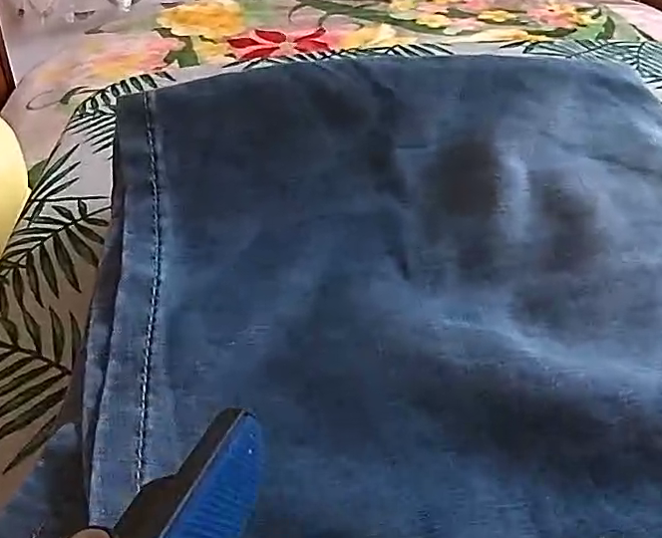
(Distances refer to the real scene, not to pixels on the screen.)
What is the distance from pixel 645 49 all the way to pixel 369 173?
32.9 centimetres

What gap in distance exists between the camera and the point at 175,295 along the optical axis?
19.3 cm

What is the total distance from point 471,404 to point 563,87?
15.8 cm

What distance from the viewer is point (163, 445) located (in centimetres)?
15.3

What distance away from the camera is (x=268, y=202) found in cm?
21.7

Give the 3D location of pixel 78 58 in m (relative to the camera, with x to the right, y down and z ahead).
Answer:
(-0.485, -0.378, 1.038)

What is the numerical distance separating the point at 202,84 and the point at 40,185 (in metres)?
0.137

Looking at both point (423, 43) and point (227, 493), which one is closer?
point (227, 493)

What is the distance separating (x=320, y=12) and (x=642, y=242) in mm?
1143

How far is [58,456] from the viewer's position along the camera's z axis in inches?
5.87

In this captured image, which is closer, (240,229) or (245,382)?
(245,382)

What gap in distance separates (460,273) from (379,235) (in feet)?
0.099

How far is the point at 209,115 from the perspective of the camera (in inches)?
9.16

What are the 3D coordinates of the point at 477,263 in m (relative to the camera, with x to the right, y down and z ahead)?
(0.047, -0.002, 0.196)

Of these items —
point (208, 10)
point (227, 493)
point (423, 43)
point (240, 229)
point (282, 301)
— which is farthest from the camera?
point (208, 10)

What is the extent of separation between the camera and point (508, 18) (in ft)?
3.810

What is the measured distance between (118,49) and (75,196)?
0.878 m

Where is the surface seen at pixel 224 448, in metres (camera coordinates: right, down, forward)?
(-0.019, 0.030, 0.101)

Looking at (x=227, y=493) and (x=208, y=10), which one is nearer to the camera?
(x=227, y=493)

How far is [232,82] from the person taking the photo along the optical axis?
238mm

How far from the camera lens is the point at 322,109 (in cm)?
23.1

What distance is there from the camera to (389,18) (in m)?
1.170

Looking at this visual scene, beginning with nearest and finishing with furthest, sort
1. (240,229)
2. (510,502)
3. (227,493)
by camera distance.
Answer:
(227,493), (510,502), (240,229)
